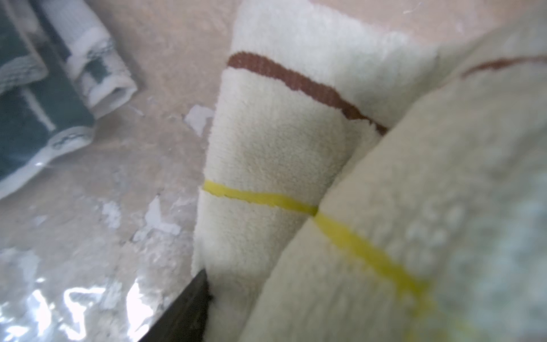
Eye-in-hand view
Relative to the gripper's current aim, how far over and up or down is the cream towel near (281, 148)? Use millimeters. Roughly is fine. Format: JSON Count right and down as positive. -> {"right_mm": 3, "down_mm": -58}
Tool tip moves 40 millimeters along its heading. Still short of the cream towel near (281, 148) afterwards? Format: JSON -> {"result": false}
